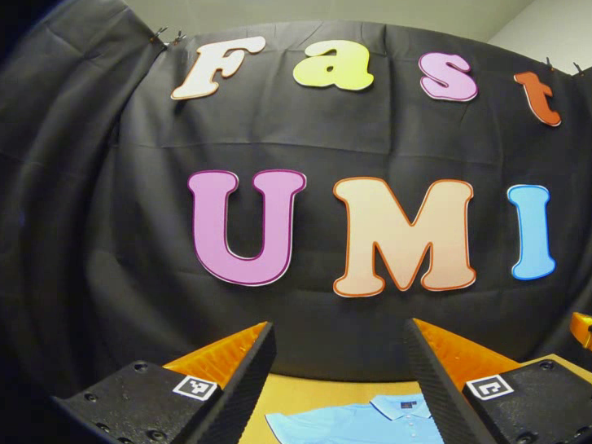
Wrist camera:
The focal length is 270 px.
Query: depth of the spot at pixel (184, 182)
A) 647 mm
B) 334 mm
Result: A
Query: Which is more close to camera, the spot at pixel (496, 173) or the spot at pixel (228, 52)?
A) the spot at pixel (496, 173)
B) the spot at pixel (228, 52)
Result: A
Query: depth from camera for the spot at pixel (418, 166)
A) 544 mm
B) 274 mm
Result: A
